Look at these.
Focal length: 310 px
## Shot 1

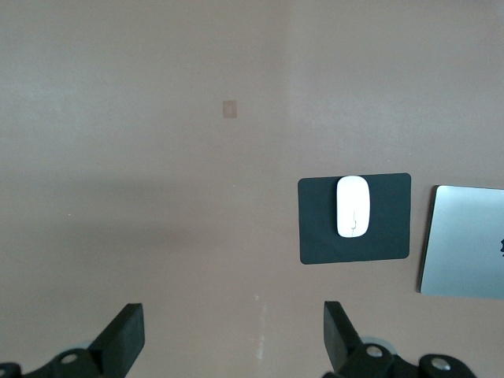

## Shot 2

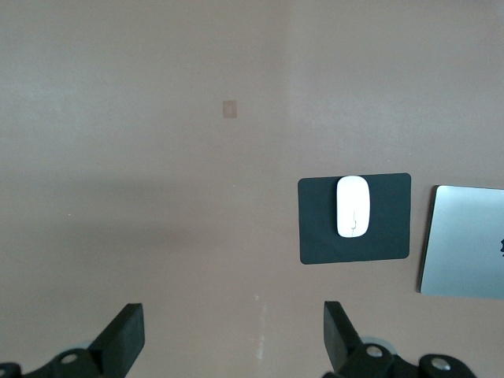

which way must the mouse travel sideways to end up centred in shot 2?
Left

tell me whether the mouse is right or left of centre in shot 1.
Right

